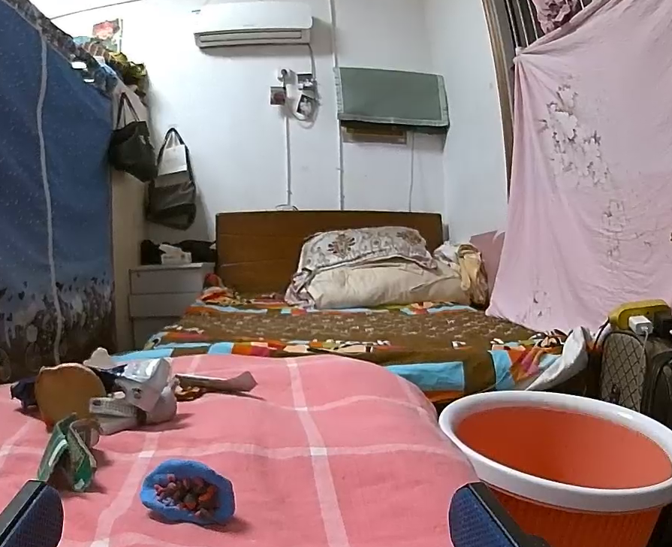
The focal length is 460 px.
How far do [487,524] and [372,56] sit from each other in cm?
322.1

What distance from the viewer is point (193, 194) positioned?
2.726 meters

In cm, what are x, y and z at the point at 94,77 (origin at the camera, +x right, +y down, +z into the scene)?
(-102.6, -93.8, 175.6)

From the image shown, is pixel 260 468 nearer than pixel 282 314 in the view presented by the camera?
Yes

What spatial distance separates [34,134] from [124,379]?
135.1 centimetres

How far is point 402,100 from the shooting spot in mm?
2848

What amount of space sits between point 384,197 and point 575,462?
2549 millimetres

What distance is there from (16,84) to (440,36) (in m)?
2.571

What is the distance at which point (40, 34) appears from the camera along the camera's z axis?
48.59 inches

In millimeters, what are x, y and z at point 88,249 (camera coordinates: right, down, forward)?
(-969, -124, 1651)

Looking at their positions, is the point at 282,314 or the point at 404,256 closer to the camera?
the point at 282,314

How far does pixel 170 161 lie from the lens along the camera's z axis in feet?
8.895

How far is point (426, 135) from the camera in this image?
2954mm

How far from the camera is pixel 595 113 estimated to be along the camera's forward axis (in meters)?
1.395

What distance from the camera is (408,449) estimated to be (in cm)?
26.4

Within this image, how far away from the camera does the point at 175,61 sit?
9.015ft

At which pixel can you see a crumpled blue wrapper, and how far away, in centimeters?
(188,493), 18.3 centimeters

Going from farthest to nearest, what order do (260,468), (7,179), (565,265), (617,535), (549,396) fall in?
(565,265) > (7,179) > (549,396) > (617,535) > (260,468)

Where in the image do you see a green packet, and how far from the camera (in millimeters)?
(68, 450), 198 millimeters
